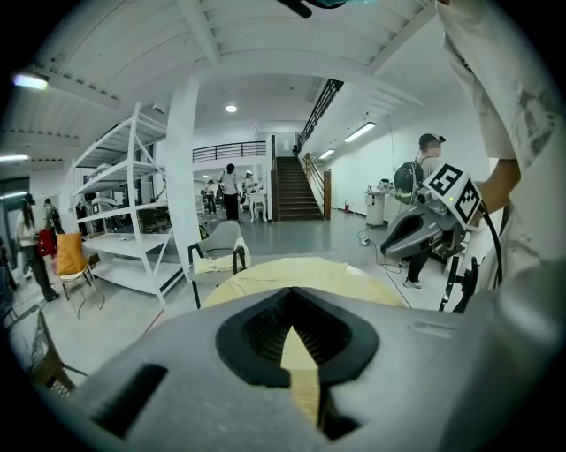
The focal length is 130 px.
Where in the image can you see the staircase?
[296,190]

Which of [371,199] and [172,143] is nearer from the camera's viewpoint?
[172,143]

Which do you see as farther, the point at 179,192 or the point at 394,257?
the point at 179,192

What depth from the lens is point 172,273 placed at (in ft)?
4.261

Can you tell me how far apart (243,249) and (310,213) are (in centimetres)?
306.6

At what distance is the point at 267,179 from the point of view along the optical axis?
3.273 metres

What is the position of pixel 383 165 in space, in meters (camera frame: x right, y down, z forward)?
(2.464, -1.473, 2.860)

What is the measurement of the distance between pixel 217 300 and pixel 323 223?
3128 millimetres

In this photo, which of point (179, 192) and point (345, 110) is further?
point (345, 110)

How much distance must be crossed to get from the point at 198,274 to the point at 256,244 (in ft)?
4.138

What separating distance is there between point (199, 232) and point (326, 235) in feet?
6.932

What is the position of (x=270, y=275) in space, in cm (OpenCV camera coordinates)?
(-6.4, 19.6, 46.4)

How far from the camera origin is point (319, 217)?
3.782 m

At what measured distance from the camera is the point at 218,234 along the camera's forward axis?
1.240 metres

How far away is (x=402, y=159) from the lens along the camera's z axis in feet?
7.423

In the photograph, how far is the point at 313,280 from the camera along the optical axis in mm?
441

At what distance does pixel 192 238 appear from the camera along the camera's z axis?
56.57 inches

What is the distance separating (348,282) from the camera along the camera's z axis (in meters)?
0.413
